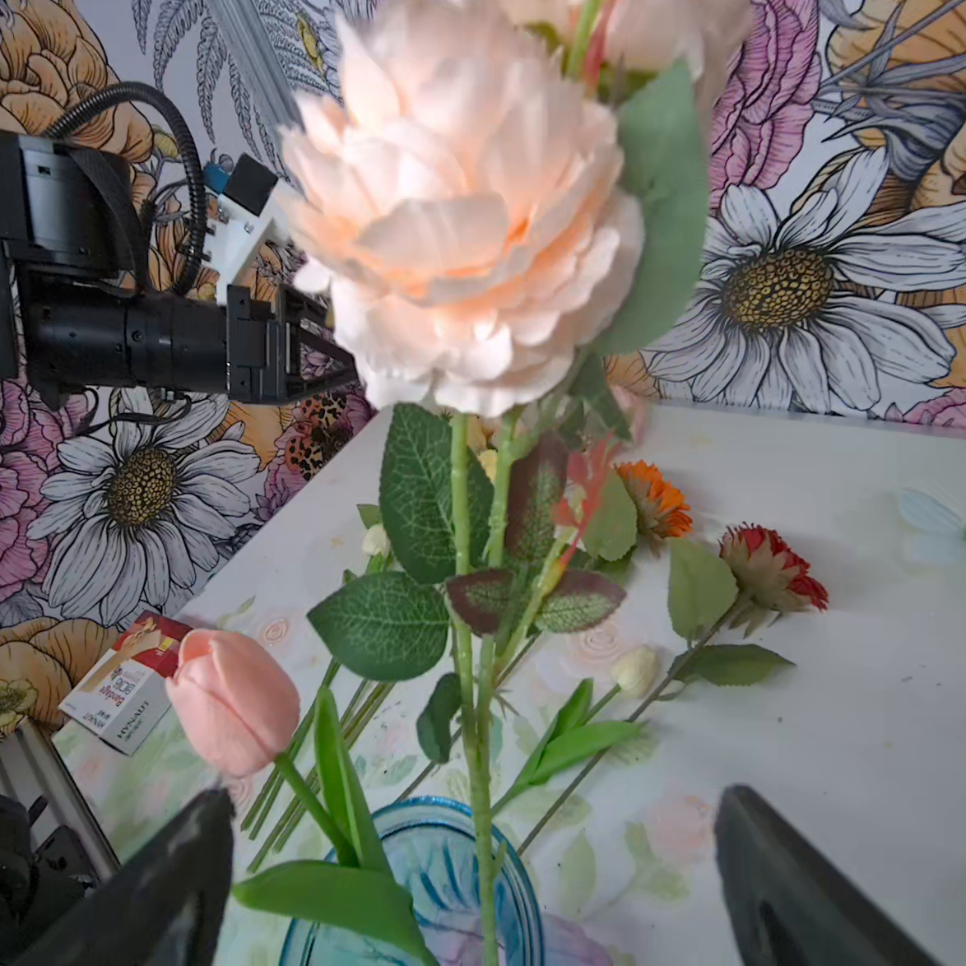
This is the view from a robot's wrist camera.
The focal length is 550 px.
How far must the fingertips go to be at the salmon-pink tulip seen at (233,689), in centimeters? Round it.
10cm
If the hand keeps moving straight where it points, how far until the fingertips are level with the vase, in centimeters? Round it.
8cm
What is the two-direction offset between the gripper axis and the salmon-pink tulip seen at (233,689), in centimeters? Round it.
Left 7cm, down 4cm
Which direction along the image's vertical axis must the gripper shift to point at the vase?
Down
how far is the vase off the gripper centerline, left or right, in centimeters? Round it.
Left 2cm
